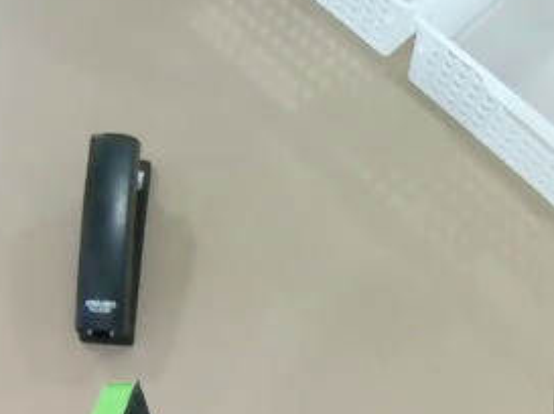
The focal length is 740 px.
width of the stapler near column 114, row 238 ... 37 mm
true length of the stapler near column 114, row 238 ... 118 mm
